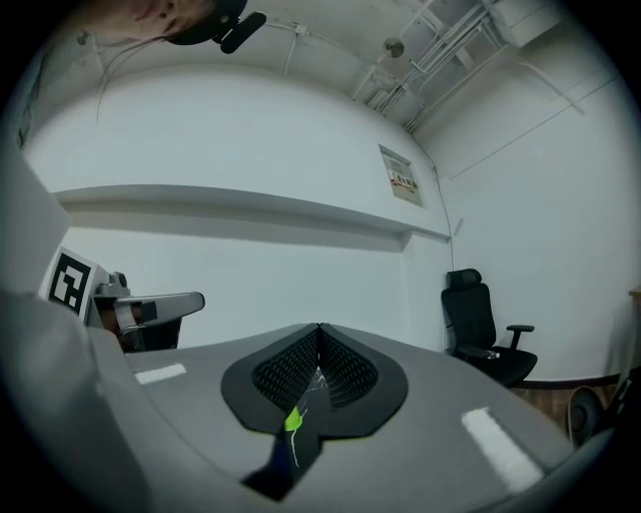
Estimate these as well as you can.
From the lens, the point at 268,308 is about 62.3 centimetres away.
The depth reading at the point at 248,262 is 63.6 centimetres.
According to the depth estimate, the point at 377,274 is 91.3 centimetres from the camera.
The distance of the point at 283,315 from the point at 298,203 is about 51.1 centimetres.
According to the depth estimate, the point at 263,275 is 65.0 centimetres from the camera.
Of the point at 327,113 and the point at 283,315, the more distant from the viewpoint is the point at 327,113.
